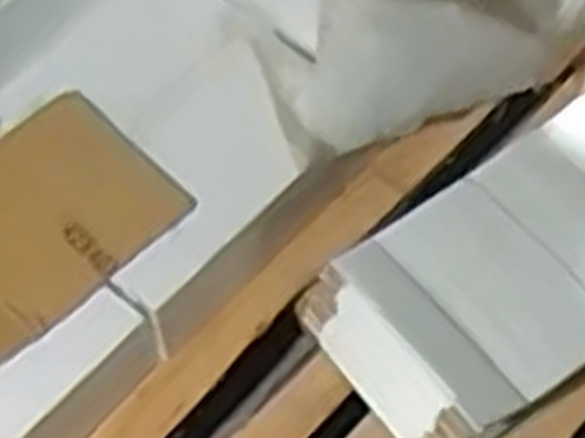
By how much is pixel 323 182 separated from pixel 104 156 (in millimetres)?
223

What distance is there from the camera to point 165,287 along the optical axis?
48.79 inches

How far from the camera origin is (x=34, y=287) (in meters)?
1.25

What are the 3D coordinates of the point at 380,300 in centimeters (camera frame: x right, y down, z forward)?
(8.6, 8.0, 126.2)

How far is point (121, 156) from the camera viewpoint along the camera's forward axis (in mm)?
1301

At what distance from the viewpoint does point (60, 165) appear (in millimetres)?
1297

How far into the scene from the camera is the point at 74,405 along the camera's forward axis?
121.5 cm

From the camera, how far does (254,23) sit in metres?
1.43

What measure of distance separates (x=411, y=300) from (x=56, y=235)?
352mm

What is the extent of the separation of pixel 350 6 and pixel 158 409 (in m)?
0.43

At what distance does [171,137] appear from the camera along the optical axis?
1.30 metres

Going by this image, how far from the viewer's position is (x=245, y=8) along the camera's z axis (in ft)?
4.67

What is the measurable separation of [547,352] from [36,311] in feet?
1.59

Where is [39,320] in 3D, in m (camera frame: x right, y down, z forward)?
(-0.240, 0.097, 1.236)

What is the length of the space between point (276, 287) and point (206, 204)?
13.3 centimetres

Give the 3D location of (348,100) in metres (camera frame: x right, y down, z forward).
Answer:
(0.056, -0.116, 1.284)

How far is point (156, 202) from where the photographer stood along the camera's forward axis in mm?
1278
